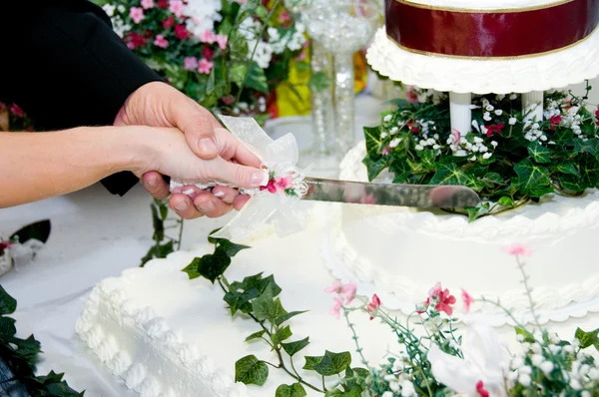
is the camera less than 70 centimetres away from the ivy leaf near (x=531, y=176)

no

